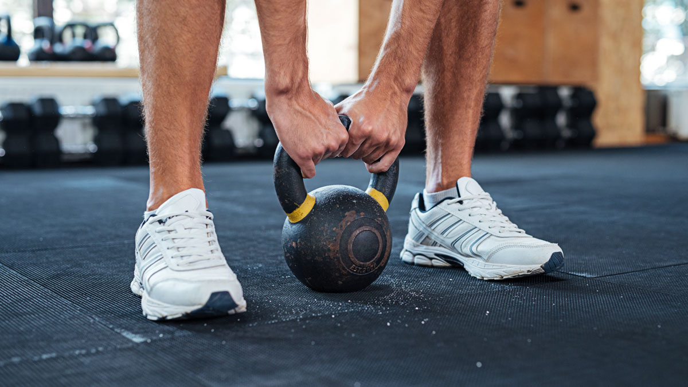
Which one is closer to the lens, point x=439, y=137 or the kettlebell handle near x=307, y=202, in this image?
Options: point x=439, y=137 | the kettlebell handle near x=307, y=202
Answer: the kettlebell handle near x=307, y=202
Let me know the depth of the black kettlebell near x=335, y=227.
Options: 16 feet | 5 feet | 9 feet
Answer: 5 feet
From this vantage point, how far off is the white sneaker near x=475, y=237?
Options: 2 feet | 6 feet | 3 feet
Answer: 6 feet
Range to the shoe sole near x=477, y=264?
Options: 21 feet | 11 feet | 6 feet | 39 feet
Answer: 6 feet
Estimate the distance from the camera to point x=167, y=280.
Options: 5 feet | 12 feet | 8 feet | 18 feet
Answer: 5 feet
Distance of point x=397, y=92 from the lens?
Options: 12 feet | 6 feet
Answer: 6 feet
What's the depth of point x=432, y=77 in this frame?
Options: 22 feet | 12 feet | 6 feet
Answer: 6 feet
